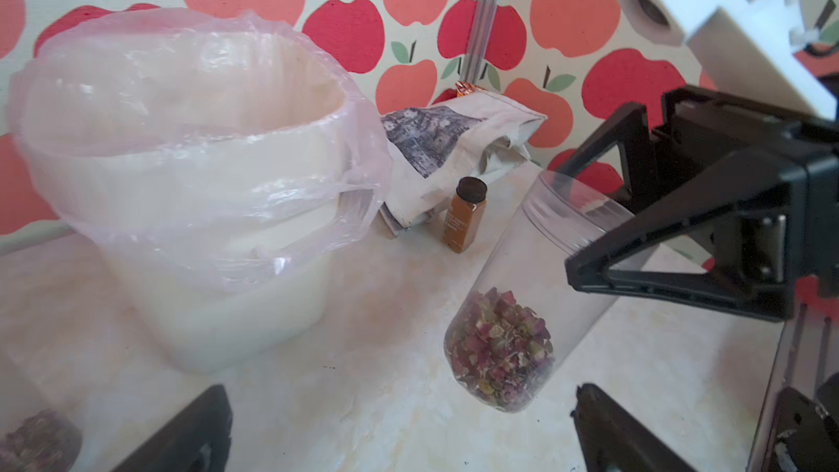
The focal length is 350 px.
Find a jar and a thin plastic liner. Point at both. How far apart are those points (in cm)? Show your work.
Jar: at (521, 322), depth ~ 18.8 cm
Thin plastic liner: at (139, 151), depth ~ 19.8 cm
Gap across the image ~ 22.8 cm
Depth gap = 19.8 - 18.8 = 1.0 cm
Total distance = sqrt(gap across the image**2 + depth gap**2) = sqrt(22.8**2 + 1.0**2) = 22.8 cm
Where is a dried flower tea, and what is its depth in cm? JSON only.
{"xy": [500, 353], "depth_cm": 19.6}
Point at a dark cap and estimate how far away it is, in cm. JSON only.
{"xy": [471, 190], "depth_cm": 49.8}
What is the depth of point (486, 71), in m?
0.901
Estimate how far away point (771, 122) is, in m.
0.137
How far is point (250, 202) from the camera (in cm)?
22.2
